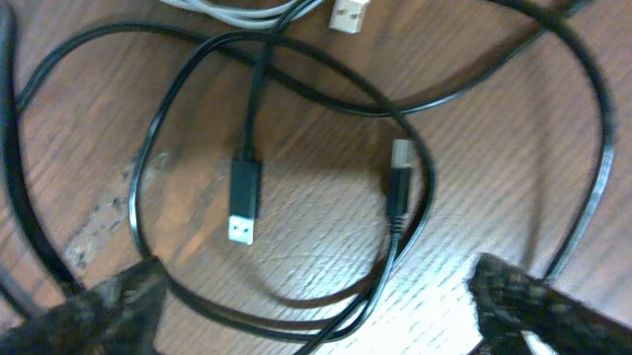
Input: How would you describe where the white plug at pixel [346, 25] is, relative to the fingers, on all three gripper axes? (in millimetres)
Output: To get to the white plug at pixel [346, 25]: 14 mm to the right, 73 mm up and 84 mm forward.
